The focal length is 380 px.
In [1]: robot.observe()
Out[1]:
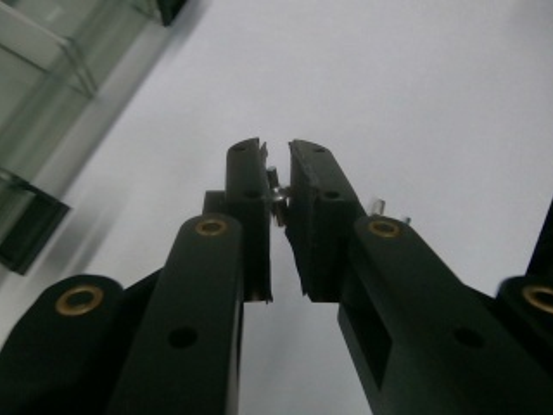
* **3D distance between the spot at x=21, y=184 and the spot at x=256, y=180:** 87 millimetres
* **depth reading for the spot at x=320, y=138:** 183 millimetres
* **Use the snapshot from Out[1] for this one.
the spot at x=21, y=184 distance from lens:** 123 millimetres
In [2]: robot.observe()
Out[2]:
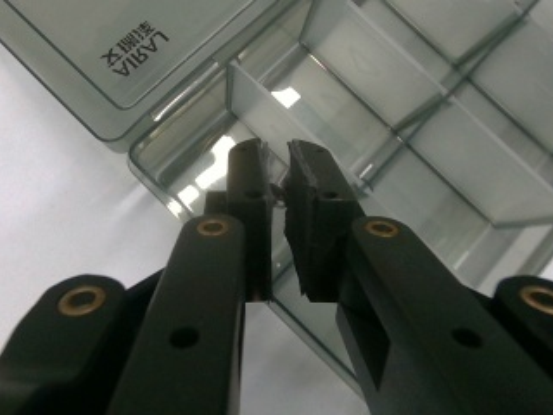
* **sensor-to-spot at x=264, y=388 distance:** 154 millimetres
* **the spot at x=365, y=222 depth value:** 85 millimetres
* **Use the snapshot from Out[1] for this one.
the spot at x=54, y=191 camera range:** 151 millimetres
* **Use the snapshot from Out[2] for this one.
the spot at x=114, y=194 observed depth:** 156 millimetres
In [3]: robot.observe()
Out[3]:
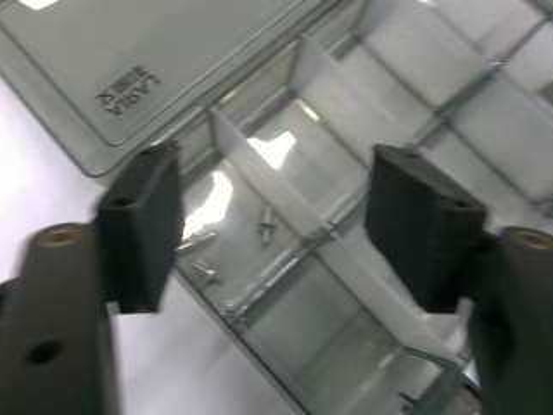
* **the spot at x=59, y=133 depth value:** 152 millimetres
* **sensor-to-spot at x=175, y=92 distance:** 160 millimetres
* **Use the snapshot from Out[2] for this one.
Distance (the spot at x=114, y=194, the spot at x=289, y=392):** 110 millimetres
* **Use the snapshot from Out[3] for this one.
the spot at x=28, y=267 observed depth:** 67 millimetres
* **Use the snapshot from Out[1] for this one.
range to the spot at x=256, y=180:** 97 millimetres
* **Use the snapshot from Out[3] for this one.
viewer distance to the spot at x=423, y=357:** 152 millimetres
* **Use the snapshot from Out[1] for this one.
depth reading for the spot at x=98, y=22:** 127 millimetres
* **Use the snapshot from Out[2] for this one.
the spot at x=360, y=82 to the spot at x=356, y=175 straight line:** 42 millimetres
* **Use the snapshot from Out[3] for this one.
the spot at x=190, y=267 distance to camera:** 164 millimetres
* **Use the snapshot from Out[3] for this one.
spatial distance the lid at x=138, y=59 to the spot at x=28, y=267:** 125 millimetres
